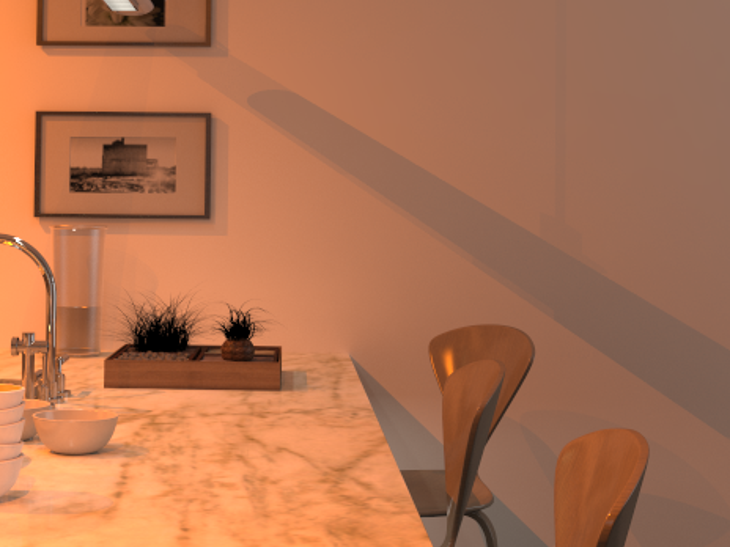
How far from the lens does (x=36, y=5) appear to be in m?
3.83

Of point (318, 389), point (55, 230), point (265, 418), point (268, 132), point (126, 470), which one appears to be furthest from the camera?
point (268, 132)

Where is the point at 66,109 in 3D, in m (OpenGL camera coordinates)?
(-0.84, 0.46, -3.86)

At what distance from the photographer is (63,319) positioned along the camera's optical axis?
3654mm

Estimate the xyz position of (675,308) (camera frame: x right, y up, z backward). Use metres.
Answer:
(0.85, -0.09, -3.98)

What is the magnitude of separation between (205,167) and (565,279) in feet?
3.44

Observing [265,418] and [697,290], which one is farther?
[697,290]

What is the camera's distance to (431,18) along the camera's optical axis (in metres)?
3.91

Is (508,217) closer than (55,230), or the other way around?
(55,230)

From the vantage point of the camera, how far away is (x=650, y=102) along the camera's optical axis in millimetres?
3952

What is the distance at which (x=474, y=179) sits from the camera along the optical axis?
155 inches

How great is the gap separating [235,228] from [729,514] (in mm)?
1573

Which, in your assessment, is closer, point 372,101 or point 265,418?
point 265,418

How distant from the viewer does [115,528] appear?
1700mm

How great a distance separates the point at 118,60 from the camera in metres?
3.87

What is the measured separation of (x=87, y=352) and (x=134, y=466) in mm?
1599

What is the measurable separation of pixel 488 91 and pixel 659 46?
493 millimetres

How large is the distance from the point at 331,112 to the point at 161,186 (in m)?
0.52

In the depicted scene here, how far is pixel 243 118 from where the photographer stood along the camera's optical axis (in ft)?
12.8

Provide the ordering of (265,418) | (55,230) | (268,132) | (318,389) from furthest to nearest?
(268,132) > (55,230) > (318,389) > (265,418)

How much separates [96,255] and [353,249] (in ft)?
2.38

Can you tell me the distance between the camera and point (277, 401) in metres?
2.89

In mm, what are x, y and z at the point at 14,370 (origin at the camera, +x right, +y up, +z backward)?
(-848, -236, -3347)
